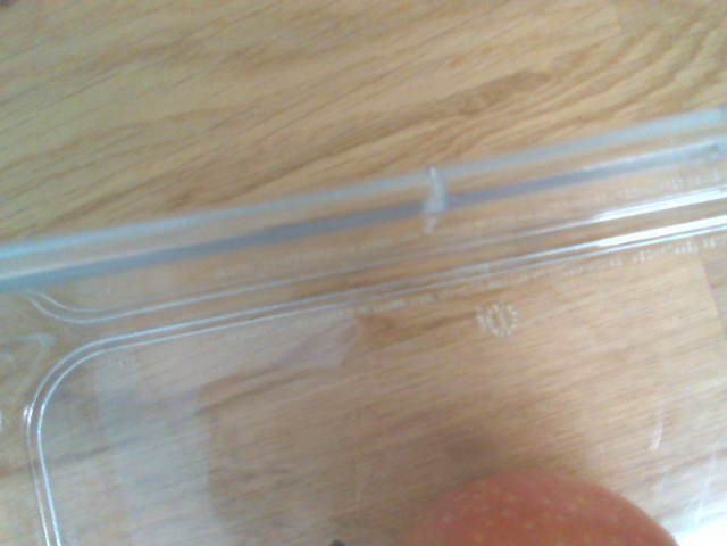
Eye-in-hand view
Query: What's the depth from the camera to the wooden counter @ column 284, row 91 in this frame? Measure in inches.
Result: 7.4 in
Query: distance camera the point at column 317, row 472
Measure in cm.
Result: 19.2 cm
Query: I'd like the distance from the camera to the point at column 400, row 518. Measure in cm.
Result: 19.2 cm
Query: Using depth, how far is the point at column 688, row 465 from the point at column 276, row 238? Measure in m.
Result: 0.132 m
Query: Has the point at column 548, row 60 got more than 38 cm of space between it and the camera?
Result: No
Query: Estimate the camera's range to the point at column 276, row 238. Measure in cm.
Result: 19.1 cm
